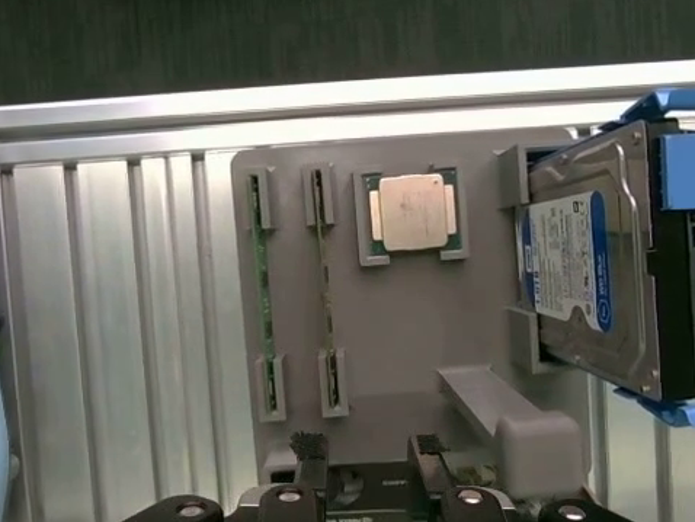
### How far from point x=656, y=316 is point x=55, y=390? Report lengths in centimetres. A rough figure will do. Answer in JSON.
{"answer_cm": 33}

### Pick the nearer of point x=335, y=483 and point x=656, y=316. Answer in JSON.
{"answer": "point x=656, y=316"}

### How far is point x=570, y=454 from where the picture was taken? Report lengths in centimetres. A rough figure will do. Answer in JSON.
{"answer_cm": 21}

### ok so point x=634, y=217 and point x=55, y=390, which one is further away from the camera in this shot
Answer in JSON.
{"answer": "point x=55, y=390"}

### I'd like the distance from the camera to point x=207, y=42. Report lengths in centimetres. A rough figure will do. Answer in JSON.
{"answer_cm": 119}

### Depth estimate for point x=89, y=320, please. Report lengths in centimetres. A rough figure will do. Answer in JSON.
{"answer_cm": 35}

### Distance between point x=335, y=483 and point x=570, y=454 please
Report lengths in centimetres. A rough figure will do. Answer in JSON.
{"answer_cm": 14}

